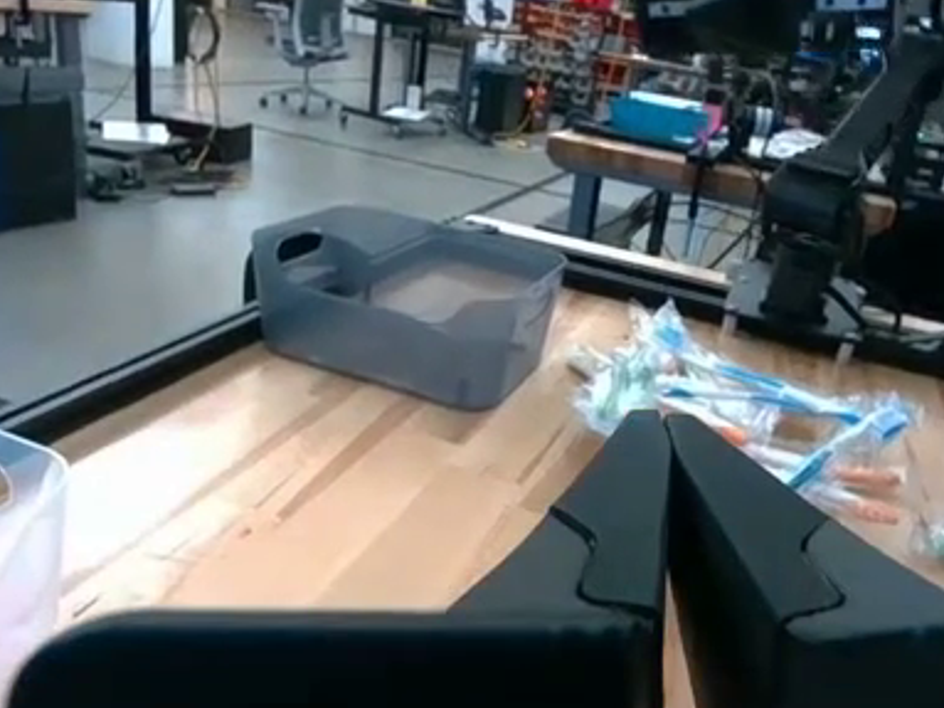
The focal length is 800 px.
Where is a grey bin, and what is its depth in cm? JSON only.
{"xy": [405, 339], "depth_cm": 51.7}
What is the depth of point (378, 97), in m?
5.238
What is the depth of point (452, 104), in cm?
525.6
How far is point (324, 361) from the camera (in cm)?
54.1
